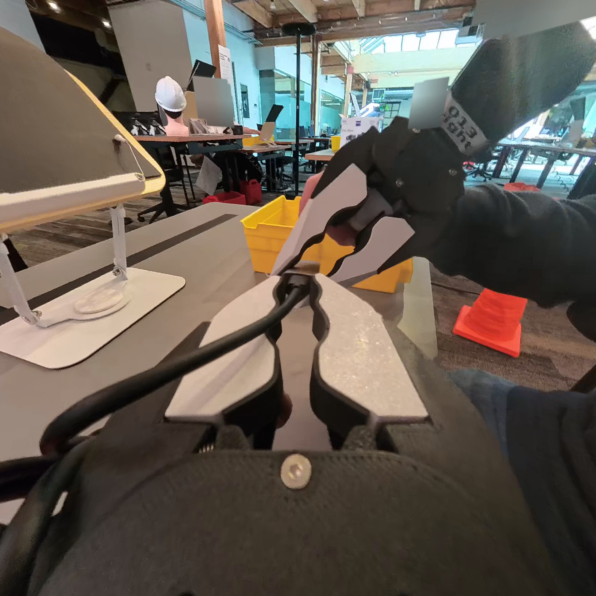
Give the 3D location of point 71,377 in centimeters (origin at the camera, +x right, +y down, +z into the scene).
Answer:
(-25.7, 9.0, 28.3)

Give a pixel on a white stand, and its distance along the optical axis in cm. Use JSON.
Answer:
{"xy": [77, 322], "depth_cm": 35.7}

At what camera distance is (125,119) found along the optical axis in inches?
89.26

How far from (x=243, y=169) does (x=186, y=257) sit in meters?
3.44

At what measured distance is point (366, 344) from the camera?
83 mm

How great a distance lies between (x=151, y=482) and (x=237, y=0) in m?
7.30

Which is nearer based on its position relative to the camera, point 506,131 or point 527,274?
point 506,131

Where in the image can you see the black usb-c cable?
(200,351)

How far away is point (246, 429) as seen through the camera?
0.231 feet

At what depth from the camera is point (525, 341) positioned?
1347 millimetres

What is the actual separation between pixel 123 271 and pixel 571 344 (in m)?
1.99

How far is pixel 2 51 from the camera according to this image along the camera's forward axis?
12.87 inches

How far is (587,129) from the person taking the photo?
4026mm

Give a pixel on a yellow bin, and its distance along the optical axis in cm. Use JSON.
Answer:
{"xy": [274, 238], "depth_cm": 42.9}

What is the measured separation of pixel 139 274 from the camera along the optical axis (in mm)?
474

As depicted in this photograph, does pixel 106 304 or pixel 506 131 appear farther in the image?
pixel 106 304

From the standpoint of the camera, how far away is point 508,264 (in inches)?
11.41

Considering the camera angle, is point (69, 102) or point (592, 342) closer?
point (69, 102)

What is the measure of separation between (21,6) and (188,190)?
4.72 m

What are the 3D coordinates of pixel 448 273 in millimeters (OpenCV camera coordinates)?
(192, -31, 319)
